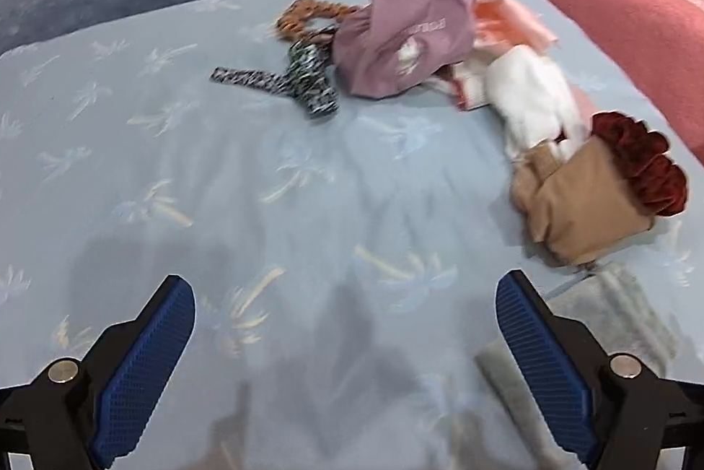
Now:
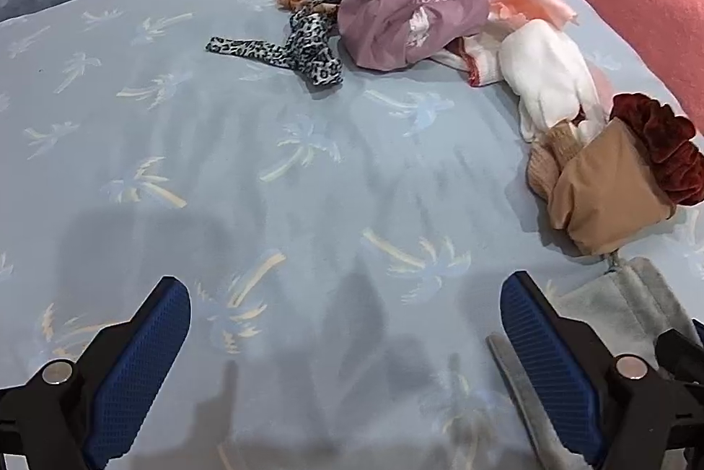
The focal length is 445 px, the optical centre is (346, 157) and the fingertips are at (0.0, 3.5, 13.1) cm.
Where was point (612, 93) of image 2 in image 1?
[591, 112]
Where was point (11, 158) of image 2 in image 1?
[26, 181]
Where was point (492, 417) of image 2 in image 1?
[477, 416]
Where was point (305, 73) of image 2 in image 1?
[303, 101]
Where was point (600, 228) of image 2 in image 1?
[577, 239]
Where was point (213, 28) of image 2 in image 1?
[217, 59]
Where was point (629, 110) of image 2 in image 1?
[605, 128]
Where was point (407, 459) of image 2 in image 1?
[394, 456]
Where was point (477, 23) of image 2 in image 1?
[463, 51]
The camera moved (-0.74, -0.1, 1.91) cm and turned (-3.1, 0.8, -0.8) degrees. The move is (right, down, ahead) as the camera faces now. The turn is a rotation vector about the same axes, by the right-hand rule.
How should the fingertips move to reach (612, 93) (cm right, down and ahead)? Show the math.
Same point in image 1: (591, 112)
Lens distortion: too large to triangulate
Depth by eye ≈ 26.3 cm
Right of the camera ≈ 18.2 cm
Down from the camera ≈ -4.4 cm
Offset = (right, down, depth) - fingertips = (18.2, -4.4, 26.3) - (0.0, 3.5, 13.1) = (18.2, -7.9, 13.2) cm
Would closing now pinch that exact spot? no
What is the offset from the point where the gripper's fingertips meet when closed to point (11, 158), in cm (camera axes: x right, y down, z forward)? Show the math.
Same point in image 1: (26, 181)
Lens distortion: too large to triangulate
Depth by eye ≈ 25.1 cm
Right of the camera ≈ -23.8 cm
Down from the camera ≈ 0.1 cm
Offset = (right, down, depth) - fingertips = (-23.8, 0.1, 25.1) - (0.0, 3.5, 13.1) = (-23.8, -3.4, 12.0) cm
Would closing now pinch that exact spot? no
